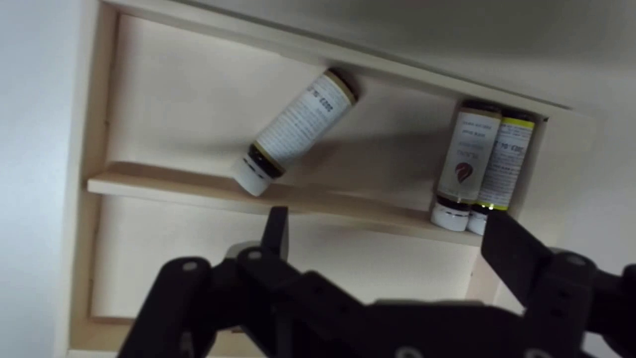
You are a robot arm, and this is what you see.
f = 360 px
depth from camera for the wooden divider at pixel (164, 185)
18.7 cm.
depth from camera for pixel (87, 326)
20.3 cm.
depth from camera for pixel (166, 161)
19.8 cm.
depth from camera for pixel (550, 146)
22.3 cm.
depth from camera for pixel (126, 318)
21.2 cm.
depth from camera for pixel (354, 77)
21.0 cm.
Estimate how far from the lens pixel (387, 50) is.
21.3 cm.
